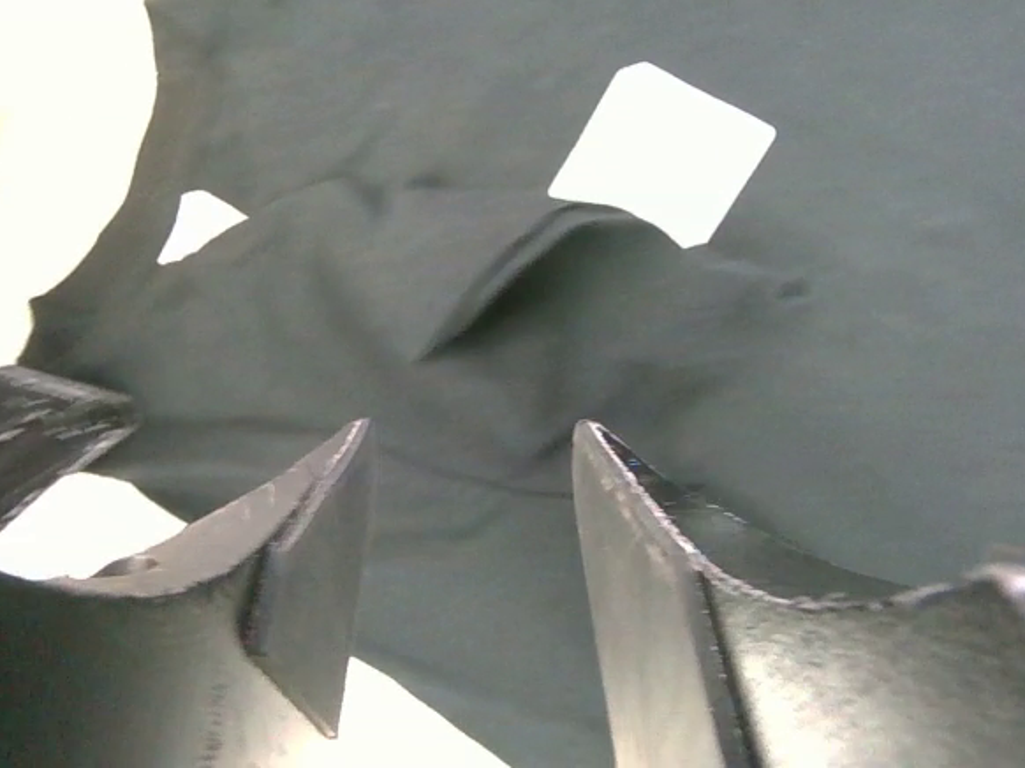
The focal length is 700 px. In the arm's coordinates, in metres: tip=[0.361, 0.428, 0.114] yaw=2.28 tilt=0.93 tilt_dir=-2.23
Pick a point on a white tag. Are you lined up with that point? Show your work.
White tag: at (666, 152)
Where the gripper would land if it went straight down: (544, 414)
Offset right in the picture: about 0.042 m
Offset up in the picture: about 0.087 m
Picture right, in the arm's axes = (cos(yaw), sin(yaw)) = (cos(2.28), sin(2.28)) = (-0.651, 0.759)
Picture up, in the arm's axes = (-sin(yaw), cos(yaw)) = (-0.759, -0.651)
Move = offset right * picture right + offset up * picture up = 0.042 * (-0.651, 0.759) + 0.087 * (-0.759, -0.651) = (-0.093, -0.025) m
New position = tip + move = (0.361, 0.428) + (-0.093, -0.025) = (0.268, 0.403) m
Length of the move = sqrt((-0.093)^2 + (-0.025)^2) = 0.096 m
Lined up (within 0.02 m)? 0.096 >= 0.02, so no
